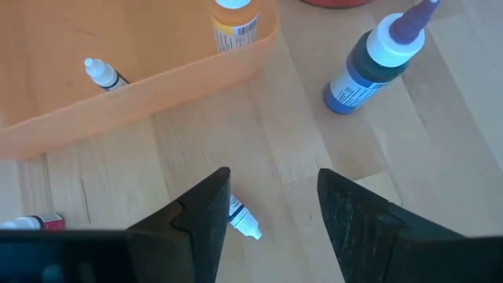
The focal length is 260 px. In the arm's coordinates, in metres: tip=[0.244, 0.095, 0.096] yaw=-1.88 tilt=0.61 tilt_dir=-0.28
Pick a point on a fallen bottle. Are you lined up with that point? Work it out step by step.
Fallen bottle: pixel (244, 220)
Where the gripper would land if lowered straight down: (266, 195)
Error right in the picture ≈ -0.018 m
Error up in the picture ≈ -0.019 m
Picture right, in the arm's axes = (cos(yaw), sin(yaw)) = (cos(-1.88), sin(-1.88)) = (-0.304, -0.953)
Picture up, in the arm's axes = (-sin(yaw), cos(yaw)) = (0.953, -0.304)
Move = error right * picture right + error up * picture up = -0.018 * (-0.304, -0.953) + (-0.019) * (0.953, -0.304) = (-0.013, 0.023) m
New position = tip + move = (0.244, 0.095) + (-0.013, 0.023) = (0.231, 0.118) m
Length of the move = sqrt((-0.013)^2 + 0.023^2) = 0.026 m
Lined up (within 0.02 m)? 0.026 >= 0.02, so no
